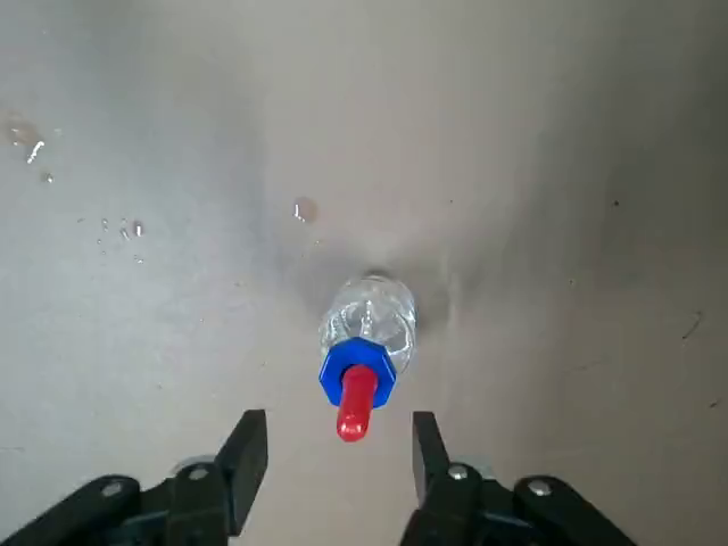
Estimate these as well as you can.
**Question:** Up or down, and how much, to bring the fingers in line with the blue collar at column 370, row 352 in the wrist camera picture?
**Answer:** 1.4 cm up

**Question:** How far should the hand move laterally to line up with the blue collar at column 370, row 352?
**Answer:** 1.1 cm right

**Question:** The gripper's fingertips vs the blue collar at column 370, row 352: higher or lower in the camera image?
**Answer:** lower

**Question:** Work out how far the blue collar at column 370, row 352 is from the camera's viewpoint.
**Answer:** 20.3 cm

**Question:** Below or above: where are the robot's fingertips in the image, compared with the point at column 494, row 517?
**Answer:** above

